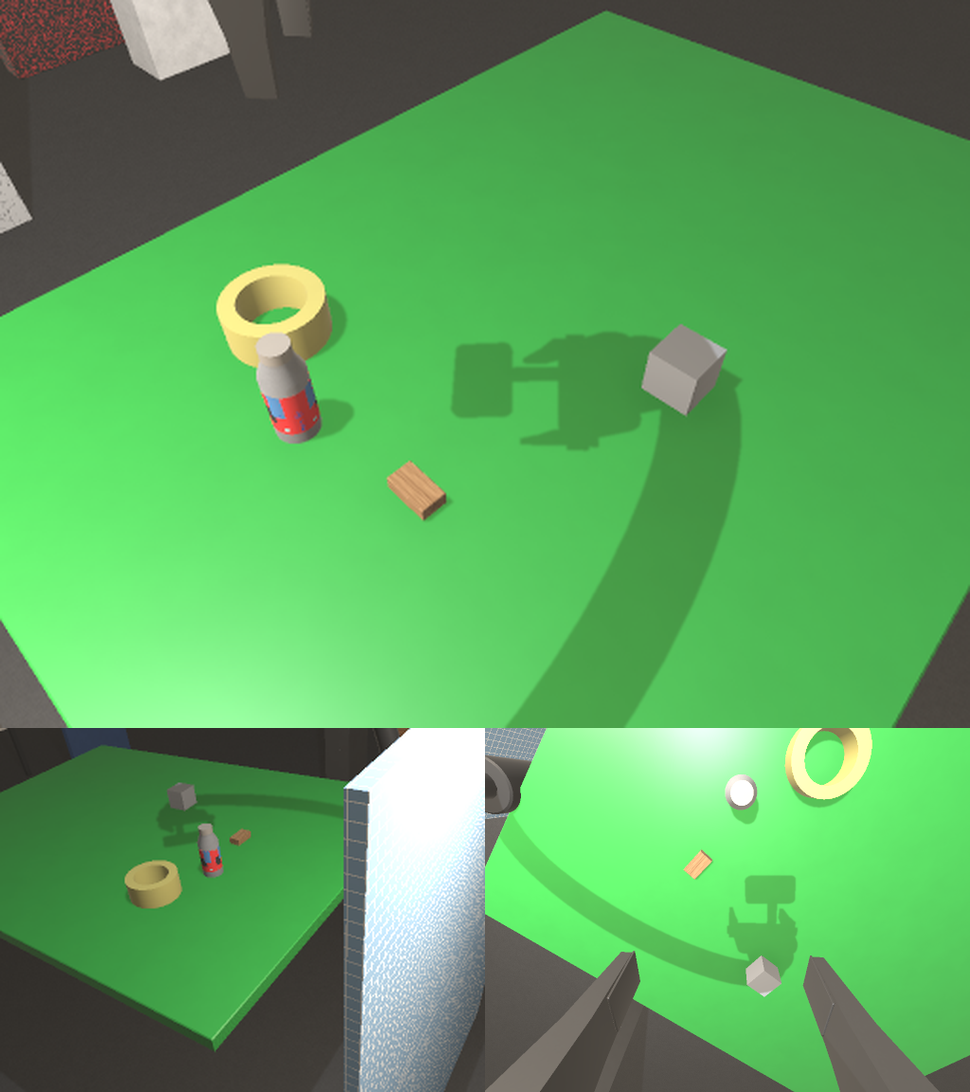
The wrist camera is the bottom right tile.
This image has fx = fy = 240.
Depth comparison of the bottle at (x=741, y=791) and the spot at (x=902, y=836): the farther is the spot at (x=902, y=836).
Depth comparison of the block at (x=698, y=864) and the spot at (x=746, y=748): the farther is the block at (x=698, y=864).
Depth comparison of the spot at (x=655, y=893) and the spot at (x=764, y=748): the farther is the spot at (x=655, y=893).
Depth comparison of the spot at (x=880, y=791) and the spot at (x=771, y=1032): the farther is the spot at (x=771, y=1032).
In this image, the depth of the spot at (x=911, y=930) is roughly 53.5 cm.
